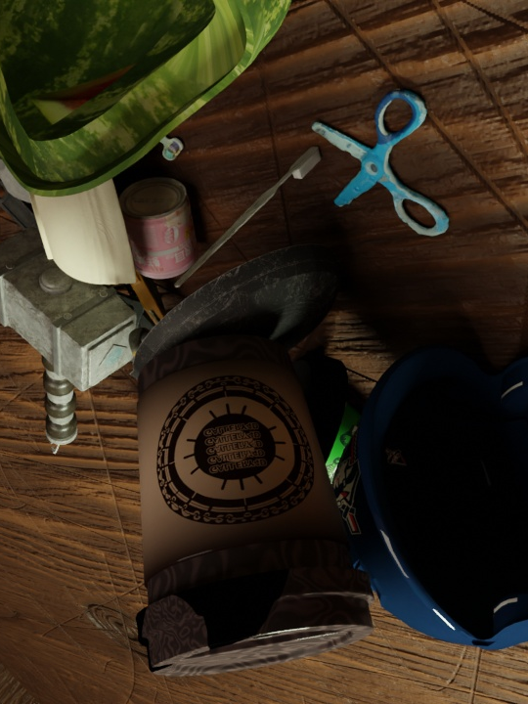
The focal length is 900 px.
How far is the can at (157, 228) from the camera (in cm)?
86.4
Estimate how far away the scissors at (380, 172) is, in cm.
69.7
